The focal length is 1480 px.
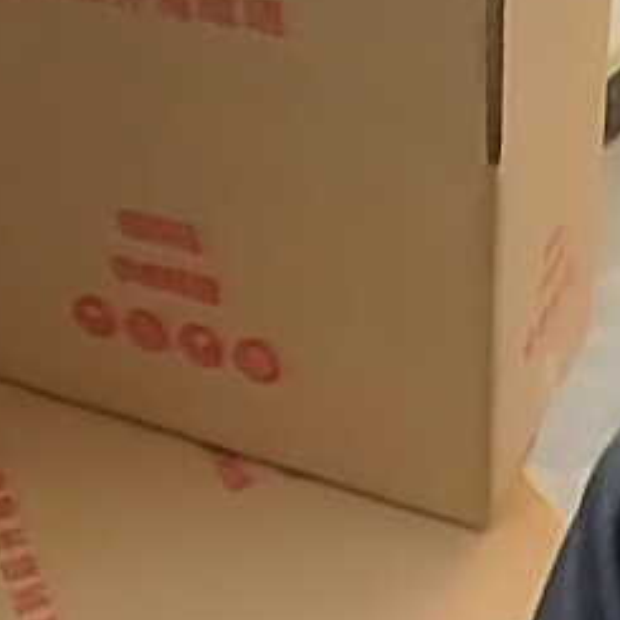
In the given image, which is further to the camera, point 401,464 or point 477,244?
point 401,464

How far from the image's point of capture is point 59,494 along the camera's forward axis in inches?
33.40

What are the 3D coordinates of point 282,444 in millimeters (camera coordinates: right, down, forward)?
(-16, 77, 851)

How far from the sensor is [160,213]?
78.8cm

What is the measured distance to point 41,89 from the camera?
772 millimetres

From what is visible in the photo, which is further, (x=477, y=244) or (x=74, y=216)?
(x=74, y=216)

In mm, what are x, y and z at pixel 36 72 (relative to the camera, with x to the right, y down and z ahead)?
(-141, -123, 766)

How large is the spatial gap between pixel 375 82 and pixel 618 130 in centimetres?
90.6

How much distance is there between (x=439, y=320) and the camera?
761mm

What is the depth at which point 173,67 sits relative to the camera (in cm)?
71.5

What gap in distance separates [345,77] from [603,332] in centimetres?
63.3

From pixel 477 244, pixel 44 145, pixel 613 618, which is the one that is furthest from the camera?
pixel 44 145

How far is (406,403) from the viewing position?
801 millimetres

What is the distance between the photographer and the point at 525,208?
3.819ft

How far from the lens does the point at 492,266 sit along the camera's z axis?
2.397 ft

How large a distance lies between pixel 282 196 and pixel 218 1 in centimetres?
10.7

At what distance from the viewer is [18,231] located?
0.845 meters

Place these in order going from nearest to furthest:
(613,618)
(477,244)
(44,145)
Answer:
(613,618)
(477,244)
(44,145)

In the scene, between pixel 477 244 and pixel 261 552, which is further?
pixel 261 552

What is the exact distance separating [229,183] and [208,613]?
9.20 inches

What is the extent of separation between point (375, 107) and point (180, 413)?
0.885 feet

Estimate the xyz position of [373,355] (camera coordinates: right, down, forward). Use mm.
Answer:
(34, 24, 789)

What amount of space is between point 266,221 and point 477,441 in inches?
6.59
